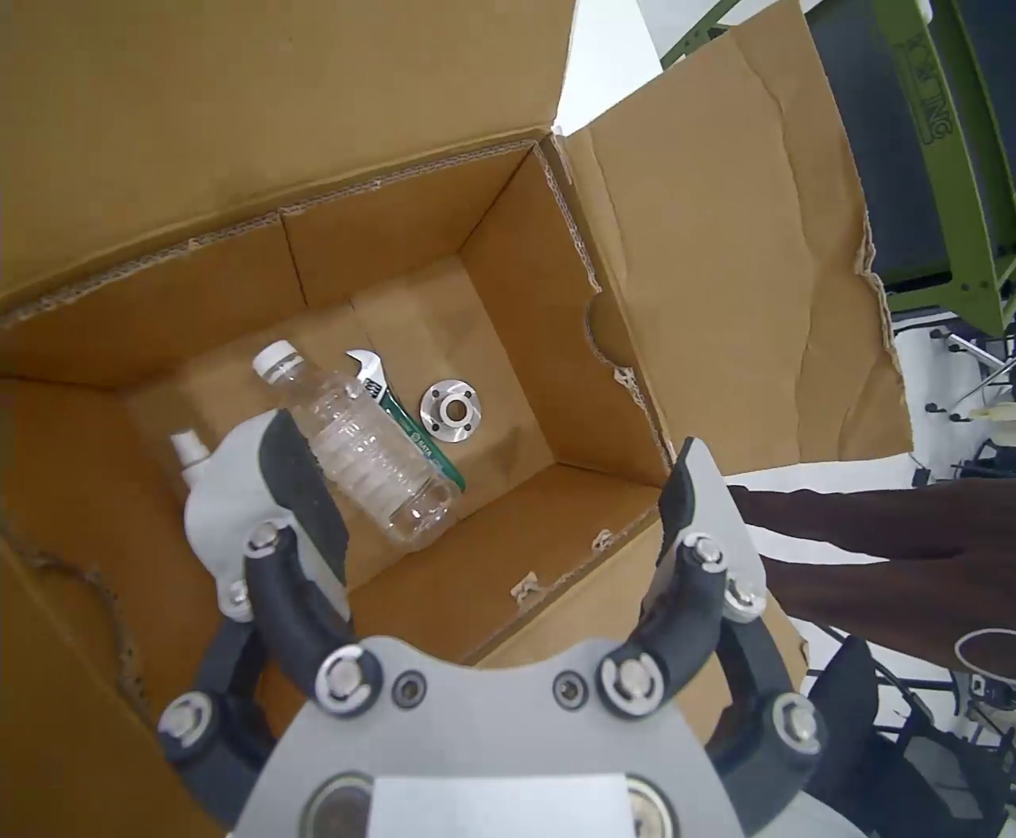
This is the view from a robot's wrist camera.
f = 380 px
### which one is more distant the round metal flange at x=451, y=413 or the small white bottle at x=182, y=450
It would be the round metal flange.

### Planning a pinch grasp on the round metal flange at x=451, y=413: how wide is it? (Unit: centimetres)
Approximately 5.3 centimeters.

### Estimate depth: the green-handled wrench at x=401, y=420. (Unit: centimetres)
The camera is 31.1 centimeters from the green-handled wrench at x=401, y=420.

